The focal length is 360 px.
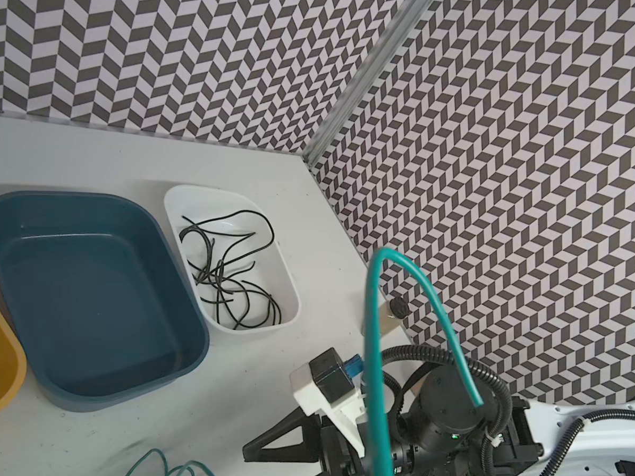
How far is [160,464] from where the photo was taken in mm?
430

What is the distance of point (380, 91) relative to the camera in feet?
2.817

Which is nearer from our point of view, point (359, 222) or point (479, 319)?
point (479, 319)

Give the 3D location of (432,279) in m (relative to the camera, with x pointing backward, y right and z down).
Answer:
(-0.792, 0.272, 0.092)

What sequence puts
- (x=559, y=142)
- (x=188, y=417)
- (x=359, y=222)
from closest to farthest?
(x=188, y=417)
(x=559, y=142)
(x=359, y=222)

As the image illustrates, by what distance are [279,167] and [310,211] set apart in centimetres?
13.5

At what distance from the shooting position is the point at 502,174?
674mm

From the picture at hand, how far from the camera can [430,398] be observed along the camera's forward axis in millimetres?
299

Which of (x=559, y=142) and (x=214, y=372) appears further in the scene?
(x=559, y=142)

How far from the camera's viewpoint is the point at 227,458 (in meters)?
0.465

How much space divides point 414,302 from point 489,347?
19.5 centimetres

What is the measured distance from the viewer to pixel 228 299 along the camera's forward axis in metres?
0.615

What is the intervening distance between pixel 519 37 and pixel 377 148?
0.345m

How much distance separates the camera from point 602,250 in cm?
55.4

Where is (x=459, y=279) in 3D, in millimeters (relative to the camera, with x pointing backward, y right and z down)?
(-745, 317, 87)

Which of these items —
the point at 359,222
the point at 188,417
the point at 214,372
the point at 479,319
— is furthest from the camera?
the point at 359,222

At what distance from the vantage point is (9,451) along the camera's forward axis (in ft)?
1.268

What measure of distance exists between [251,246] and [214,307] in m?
0.144

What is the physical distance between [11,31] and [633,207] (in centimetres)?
90.1

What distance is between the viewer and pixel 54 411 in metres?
0.422

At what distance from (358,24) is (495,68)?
0.935ft

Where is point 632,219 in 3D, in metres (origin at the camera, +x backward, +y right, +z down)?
(-0.524, 0.524, -0.035)

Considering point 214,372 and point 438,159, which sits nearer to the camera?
point 214,372
